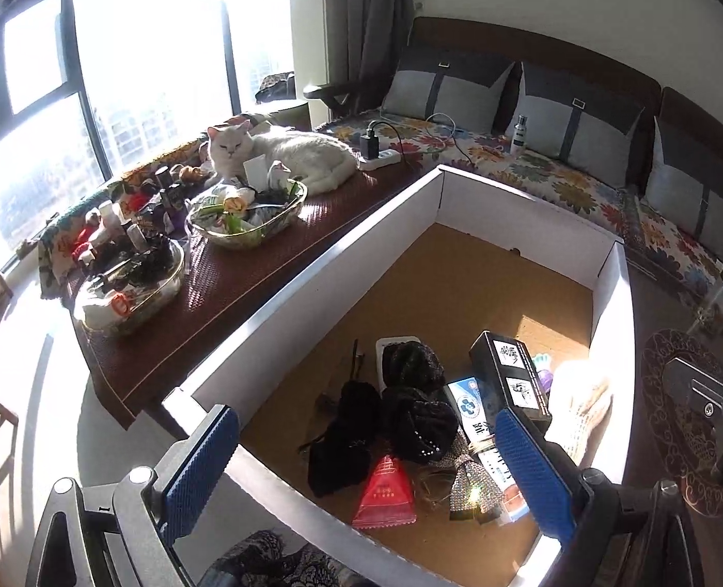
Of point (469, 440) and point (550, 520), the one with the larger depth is point (469, 440).
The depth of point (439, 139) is 1107 millimetres.
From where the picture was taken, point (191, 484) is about 68 millimetres away.
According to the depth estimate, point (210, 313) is 483 millimetres from the camera.
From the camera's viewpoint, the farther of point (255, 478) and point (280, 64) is point (280, 64).
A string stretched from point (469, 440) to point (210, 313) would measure 430 millimetres.
